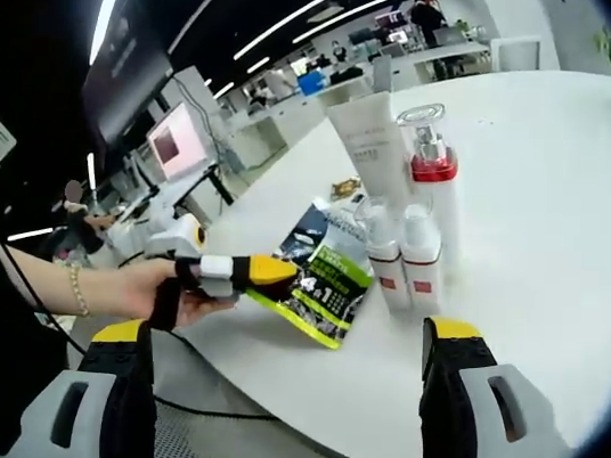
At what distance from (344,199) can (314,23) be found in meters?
5.659

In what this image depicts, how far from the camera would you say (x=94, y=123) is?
70.8cm

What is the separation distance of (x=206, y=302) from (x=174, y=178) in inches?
30.73

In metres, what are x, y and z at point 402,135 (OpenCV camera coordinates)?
(0.077, -0.072, 0.167)

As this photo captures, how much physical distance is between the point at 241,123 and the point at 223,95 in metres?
1.953

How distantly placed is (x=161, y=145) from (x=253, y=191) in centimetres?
46.8

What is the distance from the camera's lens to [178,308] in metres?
0.245

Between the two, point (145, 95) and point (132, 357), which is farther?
point (145, 95)

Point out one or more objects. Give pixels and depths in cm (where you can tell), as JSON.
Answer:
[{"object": "sachet", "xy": [318, 284], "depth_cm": 25.3}, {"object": "beaded bracelet", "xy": [76, 289]}]

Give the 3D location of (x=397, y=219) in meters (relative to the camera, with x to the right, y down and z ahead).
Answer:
(0.064, -0.006, 0.159)

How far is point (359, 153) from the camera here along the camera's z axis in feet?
0.639

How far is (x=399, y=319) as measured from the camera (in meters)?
0.216

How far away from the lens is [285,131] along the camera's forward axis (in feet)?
9.709

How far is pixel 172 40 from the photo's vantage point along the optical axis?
7.918 feet

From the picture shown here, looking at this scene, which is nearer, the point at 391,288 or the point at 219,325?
the point at 391,288

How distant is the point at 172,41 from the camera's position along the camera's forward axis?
244.7 cm

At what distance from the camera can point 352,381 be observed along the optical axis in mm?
187

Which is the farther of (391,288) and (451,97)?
(451,97)
